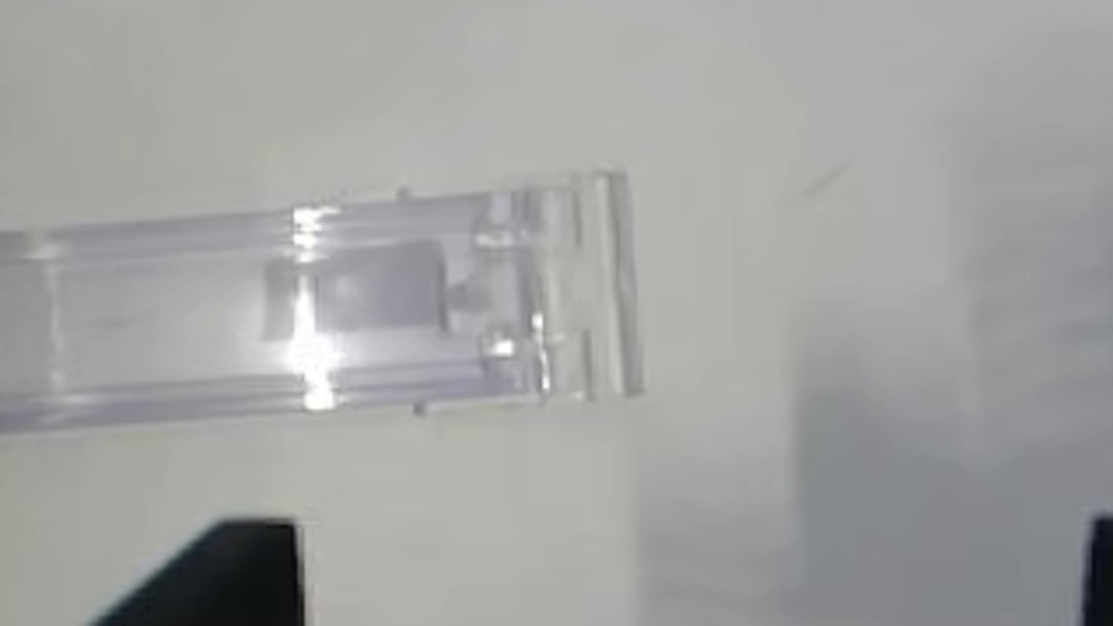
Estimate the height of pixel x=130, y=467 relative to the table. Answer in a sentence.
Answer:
Pixel x=130, y=467 is 0.0 centimeters above the table.
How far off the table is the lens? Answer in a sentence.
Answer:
The camera is 29.0 centimeters above the table.
